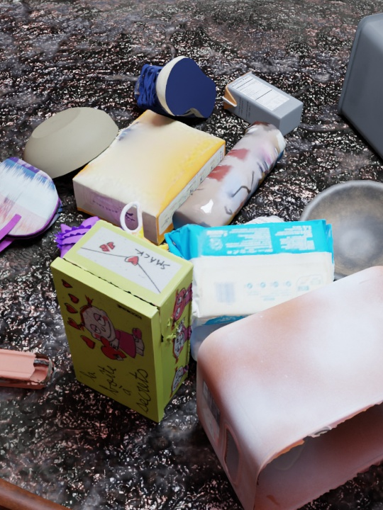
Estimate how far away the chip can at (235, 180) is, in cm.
96.7
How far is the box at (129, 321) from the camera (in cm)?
70.3
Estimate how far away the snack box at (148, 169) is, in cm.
96.8
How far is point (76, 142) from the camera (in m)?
0.949
